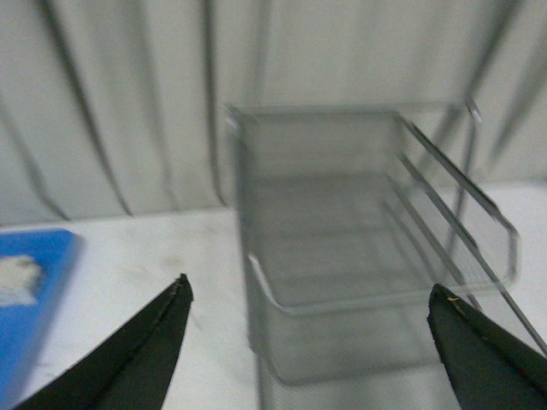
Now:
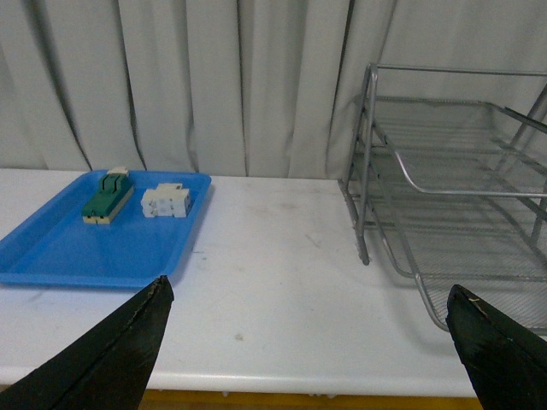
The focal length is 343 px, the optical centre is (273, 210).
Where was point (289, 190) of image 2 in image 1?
[177, 234]
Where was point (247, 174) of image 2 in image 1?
[129, 213]
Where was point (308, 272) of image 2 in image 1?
[182, 374]
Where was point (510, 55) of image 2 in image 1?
[414, 61]
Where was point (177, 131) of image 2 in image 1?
[17, 182]
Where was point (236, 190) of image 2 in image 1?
[111, 241]
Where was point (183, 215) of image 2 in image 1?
[32, 301]
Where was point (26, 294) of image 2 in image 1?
out of view
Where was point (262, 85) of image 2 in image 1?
[113, 120]
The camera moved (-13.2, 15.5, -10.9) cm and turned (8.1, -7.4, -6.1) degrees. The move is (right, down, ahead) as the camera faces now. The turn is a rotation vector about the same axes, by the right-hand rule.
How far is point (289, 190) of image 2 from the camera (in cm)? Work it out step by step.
Same point in image 1: (177, 234)
Lens distortion: small
Corrected for the turn = (177, 234) rotated by (-8.1, 7.4, 6.1) degrees = (218, 274)
Parallax in y = 274 - 190 = 84 px
Pixels from centre = 274 - 210 = 64 px
Depth = (focal length * move down - pixels from centre * move ahead) / parallax = (343 * 15.5 - 64 * (-10.9)) / 84 = (5316.5 - (-697.6)) / 84 = 6014.1 / 84 = 71.6 cm
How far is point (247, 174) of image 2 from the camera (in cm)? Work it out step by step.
Same point in image 1: (129, 213)
Lens distortion: small
Corrected for the turn = (129, 213) rotated by (-8.1, 7.4, 6.1) degrees = (176, 248)
Parallax in y = 248 - 174 = 74 px
Pixels from centre = 248 - 210 = 38 px
Depth = (focal length * move down - pixels from centre * move ahead) / parallax = (343 * 15.5 - 38 * (-10.9)) / 74 = (5316.5 - (-414.2)) / 74 = 5730.7 / 74 = 77.4 cm
